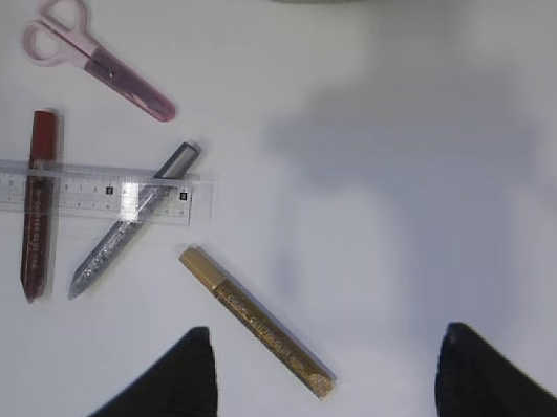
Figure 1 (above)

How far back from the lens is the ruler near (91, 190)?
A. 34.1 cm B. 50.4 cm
A
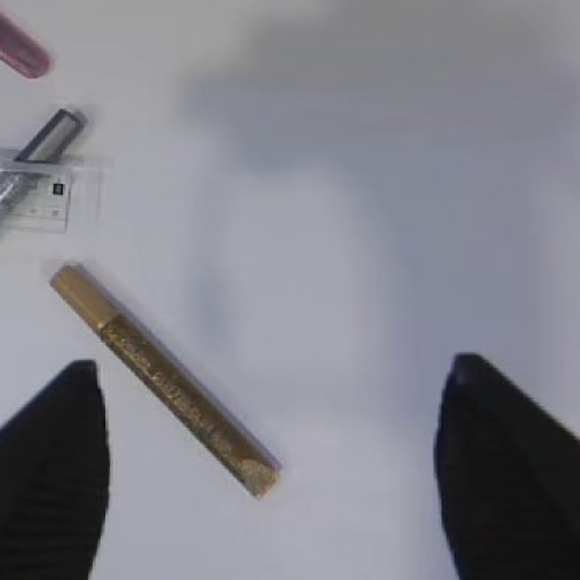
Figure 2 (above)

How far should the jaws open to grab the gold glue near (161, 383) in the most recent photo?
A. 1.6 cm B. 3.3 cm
A
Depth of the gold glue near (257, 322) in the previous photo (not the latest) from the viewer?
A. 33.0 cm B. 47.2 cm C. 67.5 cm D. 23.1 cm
A
